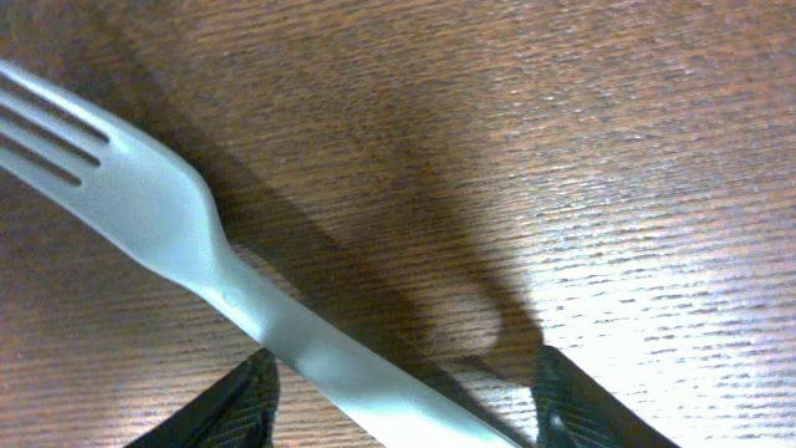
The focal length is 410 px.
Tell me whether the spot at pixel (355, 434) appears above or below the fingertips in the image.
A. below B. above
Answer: A.
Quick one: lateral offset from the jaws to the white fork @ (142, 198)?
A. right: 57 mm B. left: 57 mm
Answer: B.
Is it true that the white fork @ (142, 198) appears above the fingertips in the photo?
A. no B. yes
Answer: B.
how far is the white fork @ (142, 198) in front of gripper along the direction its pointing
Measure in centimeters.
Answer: 1.2 cm
